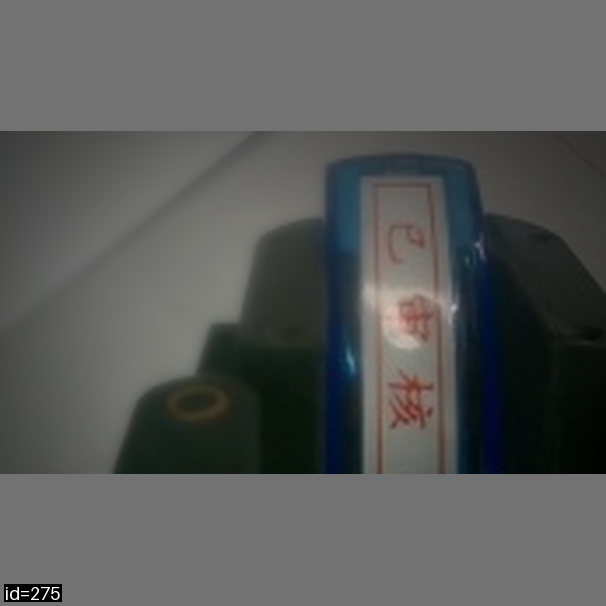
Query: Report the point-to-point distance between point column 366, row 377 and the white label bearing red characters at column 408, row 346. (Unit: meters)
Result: approximately 0.006m
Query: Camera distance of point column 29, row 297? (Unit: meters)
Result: approximately 0.168m
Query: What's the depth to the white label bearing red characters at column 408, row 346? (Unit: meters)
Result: approximately 0.089m
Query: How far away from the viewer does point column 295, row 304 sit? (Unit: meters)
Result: approximately 0.085m
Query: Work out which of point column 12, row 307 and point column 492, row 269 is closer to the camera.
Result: point column 492, row 269
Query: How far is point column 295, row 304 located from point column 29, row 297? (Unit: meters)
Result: approximately 0.101m
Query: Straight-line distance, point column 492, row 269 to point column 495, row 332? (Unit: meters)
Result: approximately 0.008m
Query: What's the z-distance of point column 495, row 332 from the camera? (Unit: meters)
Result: approximately 0.091m
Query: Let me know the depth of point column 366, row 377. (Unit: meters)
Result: approximately 0.089m
